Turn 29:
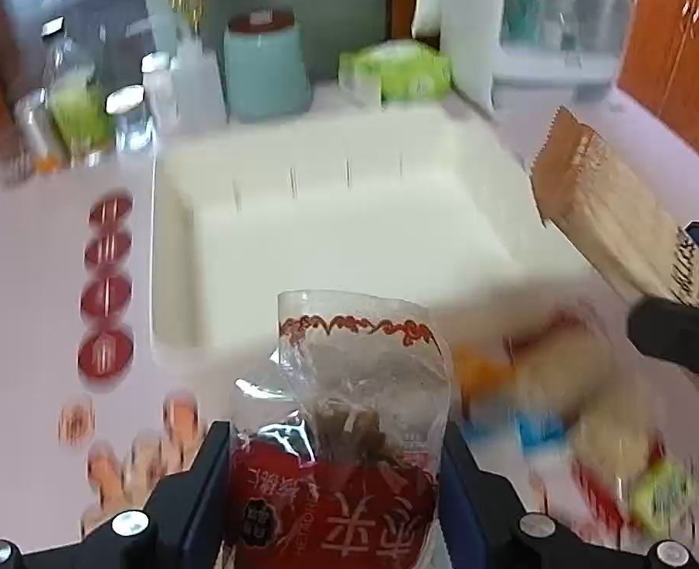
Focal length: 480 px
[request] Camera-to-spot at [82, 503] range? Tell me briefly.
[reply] Looks like 0.282 meters.
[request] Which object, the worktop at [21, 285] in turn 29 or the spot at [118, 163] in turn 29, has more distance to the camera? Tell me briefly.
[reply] Farther: the spot at [118, 163] in turn 29
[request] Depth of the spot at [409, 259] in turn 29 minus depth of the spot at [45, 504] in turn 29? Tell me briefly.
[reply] My estimate is 0.158 meters.
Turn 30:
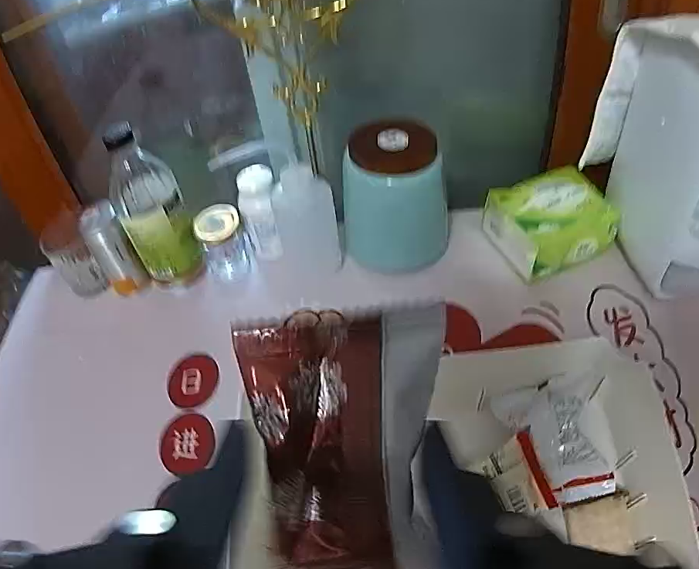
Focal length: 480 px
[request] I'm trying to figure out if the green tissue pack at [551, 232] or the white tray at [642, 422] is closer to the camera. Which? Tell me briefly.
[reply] Looks like the white tray.
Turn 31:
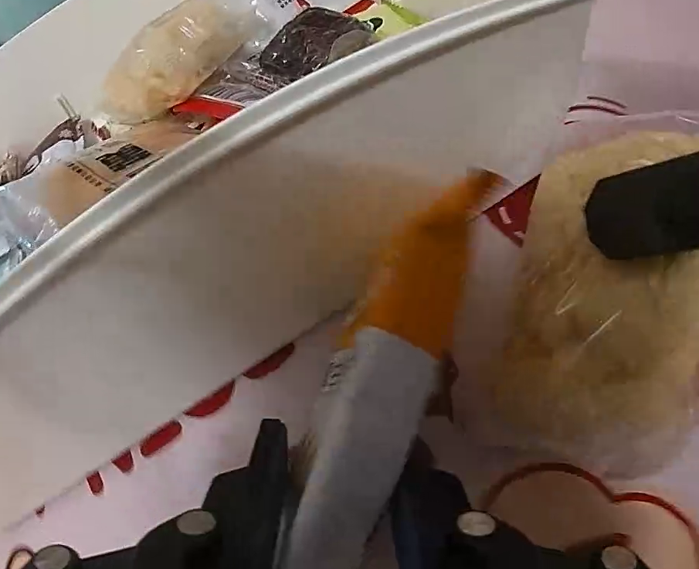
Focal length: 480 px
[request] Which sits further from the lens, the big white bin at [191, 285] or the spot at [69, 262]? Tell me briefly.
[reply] The more distant is the big white bin at [191, 285].
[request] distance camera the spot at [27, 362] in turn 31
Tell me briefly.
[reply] The spot at [27, 362] in turn 31 sits about 0.090 meters away.
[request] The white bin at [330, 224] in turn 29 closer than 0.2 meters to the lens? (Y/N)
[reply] N
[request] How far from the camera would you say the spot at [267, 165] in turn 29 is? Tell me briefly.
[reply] I'd estimate 0.460 meters.
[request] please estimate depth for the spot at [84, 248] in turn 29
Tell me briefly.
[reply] 0.453 meters, roughly.
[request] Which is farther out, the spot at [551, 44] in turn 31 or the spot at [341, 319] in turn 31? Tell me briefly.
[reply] the spot at [341, 319] in turn 31
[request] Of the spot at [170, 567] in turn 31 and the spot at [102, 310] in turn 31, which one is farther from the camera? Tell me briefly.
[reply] The spot at [102, 310] in turn 31 is more distant.
